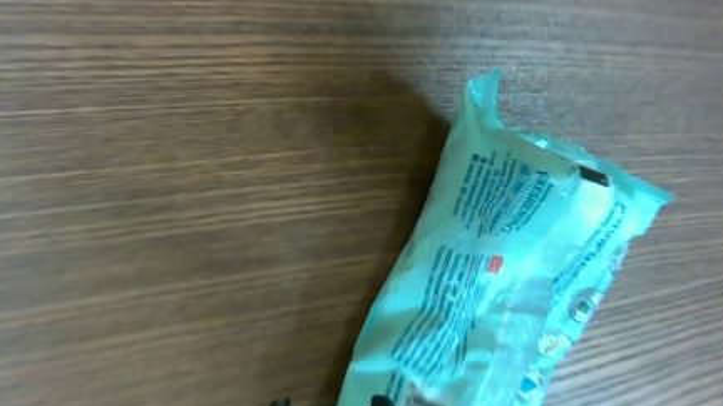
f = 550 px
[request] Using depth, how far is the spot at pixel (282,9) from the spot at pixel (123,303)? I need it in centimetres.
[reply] 8.8
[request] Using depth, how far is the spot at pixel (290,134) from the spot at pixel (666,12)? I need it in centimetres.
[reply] 14.5
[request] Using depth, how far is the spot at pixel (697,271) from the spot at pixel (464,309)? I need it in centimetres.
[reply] 14.9
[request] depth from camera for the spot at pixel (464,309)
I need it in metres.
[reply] 0.158
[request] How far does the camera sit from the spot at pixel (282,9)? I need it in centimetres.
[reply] 14.2
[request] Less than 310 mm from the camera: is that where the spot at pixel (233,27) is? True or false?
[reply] True
